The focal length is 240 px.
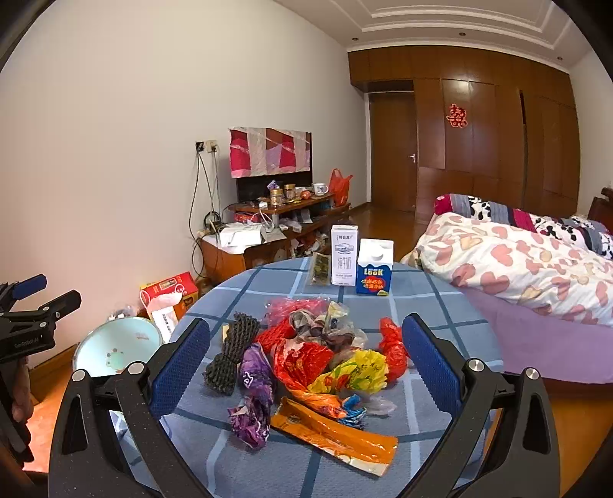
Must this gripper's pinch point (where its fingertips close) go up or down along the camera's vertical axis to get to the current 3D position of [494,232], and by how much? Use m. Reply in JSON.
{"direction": "up", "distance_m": 0.143}

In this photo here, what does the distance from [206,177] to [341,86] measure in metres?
2.563

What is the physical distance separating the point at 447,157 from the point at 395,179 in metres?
1.151

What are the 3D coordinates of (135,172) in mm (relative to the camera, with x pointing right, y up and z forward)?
(-1008, 472, 1099)

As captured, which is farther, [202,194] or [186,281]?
[202,194]

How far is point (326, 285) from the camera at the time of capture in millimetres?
529

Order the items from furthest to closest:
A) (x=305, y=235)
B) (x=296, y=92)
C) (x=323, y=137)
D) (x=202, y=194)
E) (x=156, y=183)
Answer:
(x=323, y=137), (x=296, y=92), (x=305, y=235), (x=202, y=194), (x=156, y=183)

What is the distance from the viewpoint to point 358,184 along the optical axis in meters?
3.739

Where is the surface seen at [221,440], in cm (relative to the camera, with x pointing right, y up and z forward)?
(-9.1, -21.1, 19.0)

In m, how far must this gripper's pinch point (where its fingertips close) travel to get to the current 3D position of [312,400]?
0.163

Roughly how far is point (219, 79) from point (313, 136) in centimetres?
133.2

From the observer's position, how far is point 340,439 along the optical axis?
0.186 metres

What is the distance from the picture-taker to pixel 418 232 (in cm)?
287.1

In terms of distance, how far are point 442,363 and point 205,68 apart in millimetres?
1973

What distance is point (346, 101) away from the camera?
117.49 inches

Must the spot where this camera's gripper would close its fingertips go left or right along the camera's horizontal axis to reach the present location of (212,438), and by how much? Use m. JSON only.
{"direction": "left", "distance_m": 0.104}

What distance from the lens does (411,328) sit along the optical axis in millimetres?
98

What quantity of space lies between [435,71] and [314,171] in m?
2.364

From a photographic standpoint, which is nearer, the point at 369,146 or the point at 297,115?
the point at 297,115

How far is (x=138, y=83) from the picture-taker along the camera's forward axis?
2.965ft

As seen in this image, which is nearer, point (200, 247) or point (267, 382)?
point (267, 382)

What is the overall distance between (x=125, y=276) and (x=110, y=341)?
3.385 ft

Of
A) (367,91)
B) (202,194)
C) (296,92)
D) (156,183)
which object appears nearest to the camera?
(156,183)

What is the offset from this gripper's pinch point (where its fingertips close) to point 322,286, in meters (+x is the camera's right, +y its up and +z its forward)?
(0.041, -0.042, 0.396)

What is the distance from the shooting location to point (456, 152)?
250.0 centimetres

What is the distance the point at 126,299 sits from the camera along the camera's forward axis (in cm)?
117.5

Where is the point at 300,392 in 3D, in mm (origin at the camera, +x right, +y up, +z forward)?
(-4, -161, 237)
